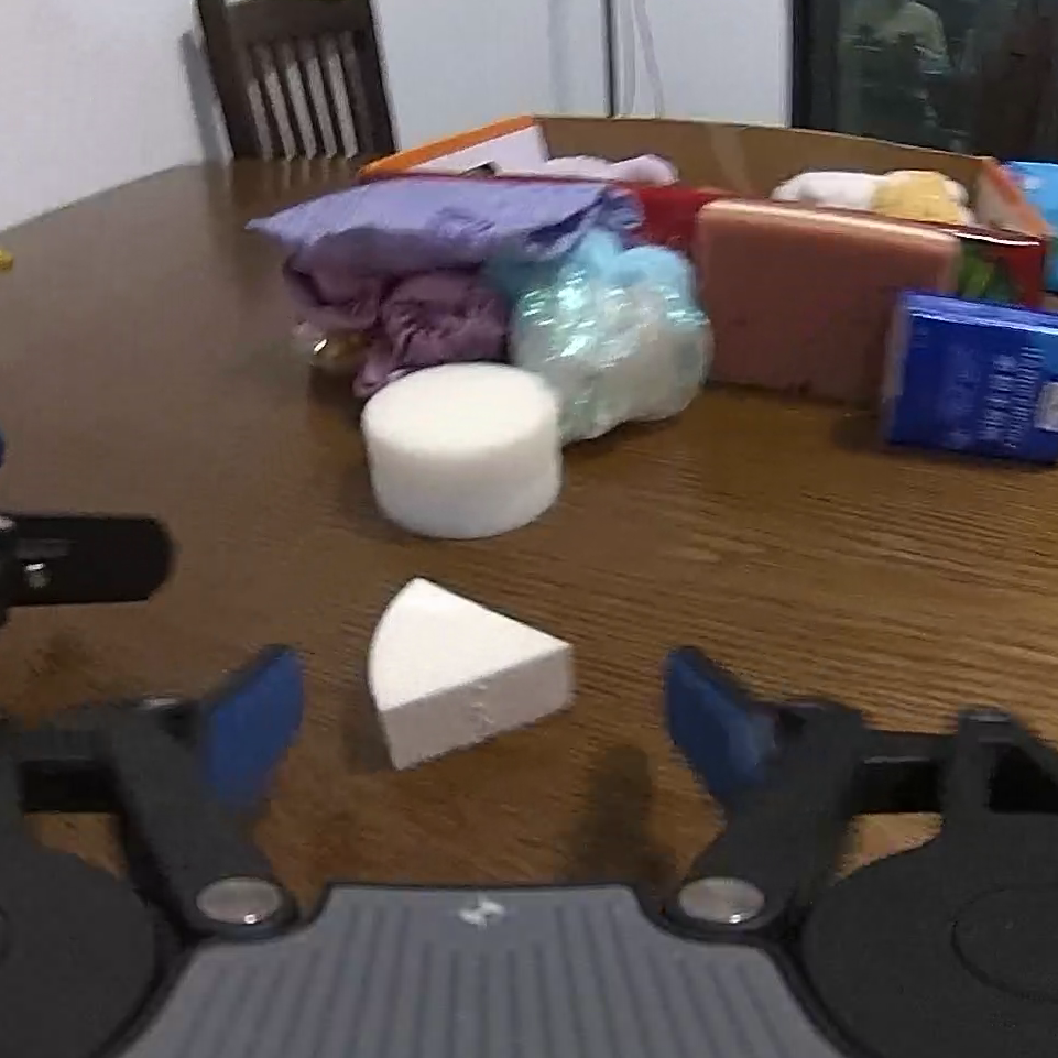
With image rows numbered from the top starting at zero, is the row number of the white wedge sponge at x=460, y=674 larger than that of the round foam puck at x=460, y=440?
(1) yes
(2) no
(1)
If the items were numbered upward starting from the bottom of the picture, which of the white wedge sponge or the round foam puck gets the larger number?
(1) the white wedge sponge
(2) the round foam puck
(2)
